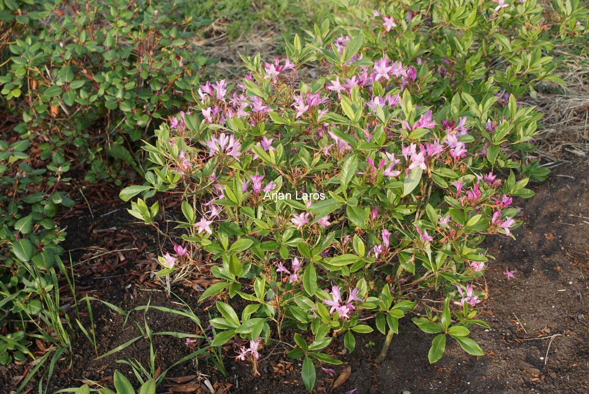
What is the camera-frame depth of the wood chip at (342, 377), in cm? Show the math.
Opposite edges: (350, 366), (334, 388)
Actual size across the view ≈ 11.9 cm
Apparent size = √((350 − 334)² + (388 − 366)²) = 27 px
Focal length ≈ 510 px
Depth = focal length × actual size / apparent size = 510 × 11.9 / 27 = 224.8 cm
